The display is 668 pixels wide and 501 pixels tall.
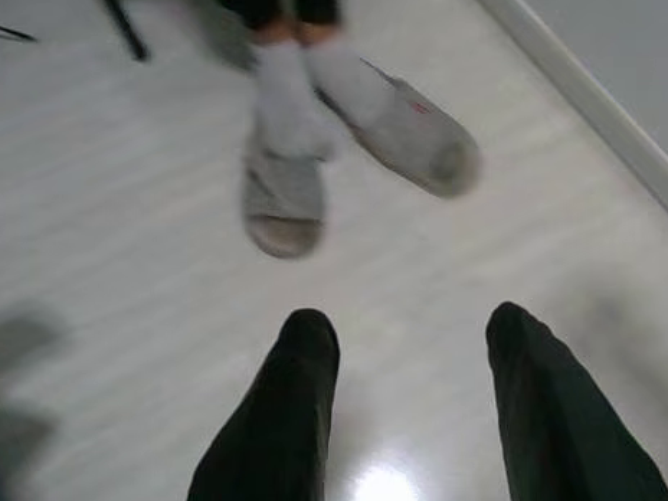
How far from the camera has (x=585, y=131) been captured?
82.2 centimetres

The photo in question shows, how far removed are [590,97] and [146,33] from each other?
2.150 ft

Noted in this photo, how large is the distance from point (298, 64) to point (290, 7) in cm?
6.9

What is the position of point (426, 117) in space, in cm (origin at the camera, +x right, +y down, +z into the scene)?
(12.3, -17.5, 77.5)

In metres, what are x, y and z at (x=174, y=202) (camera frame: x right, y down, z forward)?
(-0.214, -0.065, 0.813)

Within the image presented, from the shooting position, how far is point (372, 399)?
0.677 m

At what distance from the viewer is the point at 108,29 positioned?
906 millimetres

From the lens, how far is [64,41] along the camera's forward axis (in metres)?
0.902

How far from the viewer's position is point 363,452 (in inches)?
25.76

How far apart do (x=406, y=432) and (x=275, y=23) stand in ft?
1.715

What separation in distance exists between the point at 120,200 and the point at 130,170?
46 millimetres

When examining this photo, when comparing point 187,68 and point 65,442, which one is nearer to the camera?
point 65,442

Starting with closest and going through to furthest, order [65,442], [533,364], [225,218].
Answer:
[533,364] < [65,442] < [225,218]

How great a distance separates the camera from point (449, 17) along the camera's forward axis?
0.889 meters

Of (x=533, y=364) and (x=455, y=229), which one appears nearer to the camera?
(x=533, y=364)

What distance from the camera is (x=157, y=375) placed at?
718 millimetres

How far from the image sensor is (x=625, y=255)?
2.481 feet

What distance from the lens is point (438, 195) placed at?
78.7cm

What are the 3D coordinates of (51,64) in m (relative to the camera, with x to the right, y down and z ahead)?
(-0.414, -0.274, 0.893)

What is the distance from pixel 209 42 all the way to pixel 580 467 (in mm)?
919

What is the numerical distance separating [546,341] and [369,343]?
0.630 m

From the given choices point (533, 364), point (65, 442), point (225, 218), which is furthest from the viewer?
point (225, 218)
